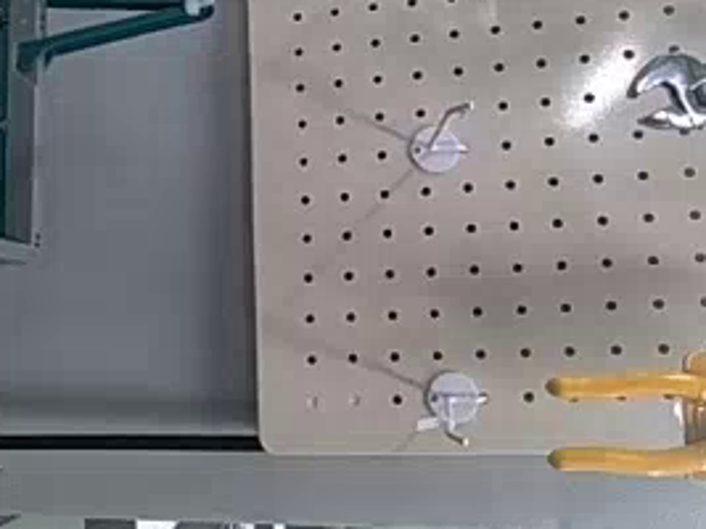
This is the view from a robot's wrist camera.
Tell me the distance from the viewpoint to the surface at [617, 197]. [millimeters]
412 millimeters
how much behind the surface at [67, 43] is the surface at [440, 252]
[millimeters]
92 millimeters
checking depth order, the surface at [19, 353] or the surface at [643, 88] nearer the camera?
the surface at [643, 88]
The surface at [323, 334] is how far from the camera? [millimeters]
410 millimeters
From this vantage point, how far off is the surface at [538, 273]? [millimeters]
409 millimeters
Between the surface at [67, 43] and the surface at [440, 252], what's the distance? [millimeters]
279 millimeters
